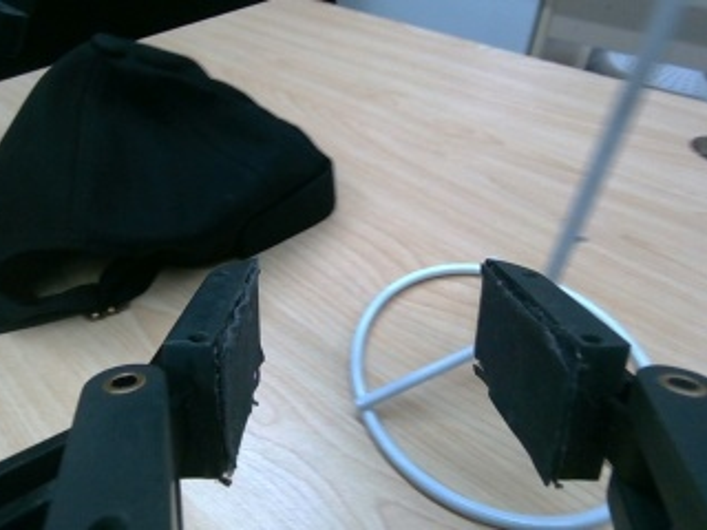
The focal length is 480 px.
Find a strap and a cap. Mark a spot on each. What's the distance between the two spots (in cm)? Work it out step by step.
Strap: at (27, 305), depth ~ 24.2 cm
Cap: at (127, 155), depth ~ 23.0 cm
Offset in the image plane ~ 9.2 cm
Depth offset = 24.2 - 23.0 = 1.2 cm
Distance = sqrt(offset in the image plane**2 + depth offset**2) = sqrt(9.2**2 + 1.2**2) = 9.3 cm
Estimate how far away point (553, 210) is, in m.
0.30
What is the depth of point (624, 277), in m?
0.26
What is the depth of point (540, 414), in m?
0.08
